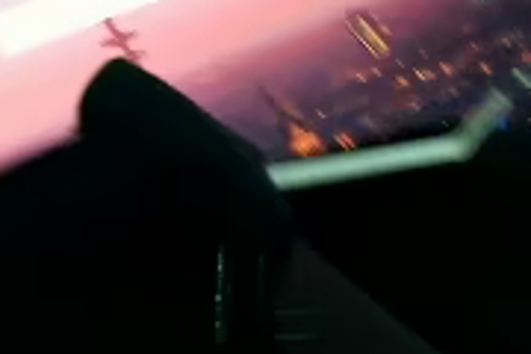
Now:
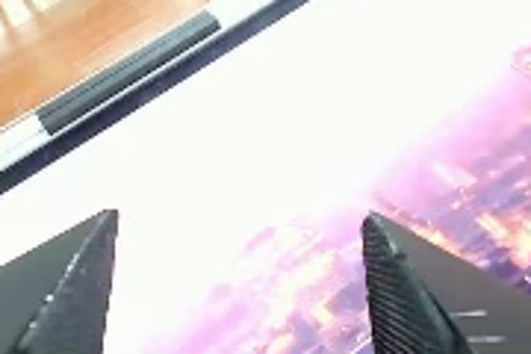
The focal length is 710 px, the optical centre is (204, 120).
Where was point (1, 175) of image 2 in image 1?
out of view
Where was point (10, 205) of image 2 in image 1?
out of view
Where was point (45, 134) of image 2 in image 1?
out of view
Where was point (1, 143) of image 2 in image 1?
out of view
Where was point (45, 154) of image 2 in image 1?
out of view
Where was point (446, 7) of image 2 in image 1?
out of view
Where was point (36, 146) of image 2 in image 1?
out of view
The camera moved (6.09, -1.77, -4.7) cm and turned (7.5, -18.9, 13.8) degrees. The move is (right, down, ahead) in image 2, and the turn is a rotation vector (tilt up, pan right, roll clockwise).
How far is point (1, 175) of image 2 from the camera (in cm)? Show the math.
In image 1: out of view, so can't triangulate
Estimated depth ≈ 95.9 cm
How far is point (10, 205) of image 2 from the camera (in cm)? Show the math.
In image 1: out of view, so can't triangulate
Estimated depth ≈ 90.1 cm
